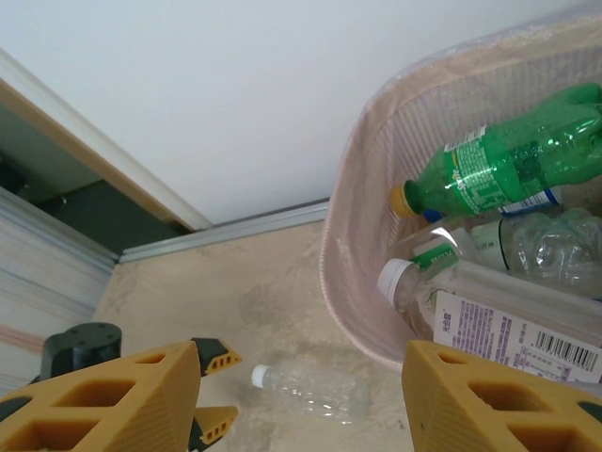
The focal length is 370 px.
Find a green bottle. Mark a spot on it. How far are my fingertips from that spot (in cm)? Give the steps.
Where the fingertips would meet: at (301, 357), depth: about 9.4 cm
Green bottle: at (531, 153), depth: about 24.5 cm
Ahead = object depth - fingertip depth = 24.5 - 9.4 = 15.1 cm
Right of the fingertips: about 15.5 cm
Down from the fingertips: about -8.1 cm
Distance = sqrt(ahead^2 + right^2 + down^2) = sqrt(15.1^2 + 15.5^2 + (-8.1)^2) = 23.1 cm
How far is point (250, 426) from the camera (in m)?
0.53
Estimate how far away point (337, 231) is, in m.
0.26
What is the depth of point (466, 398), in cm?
6.4
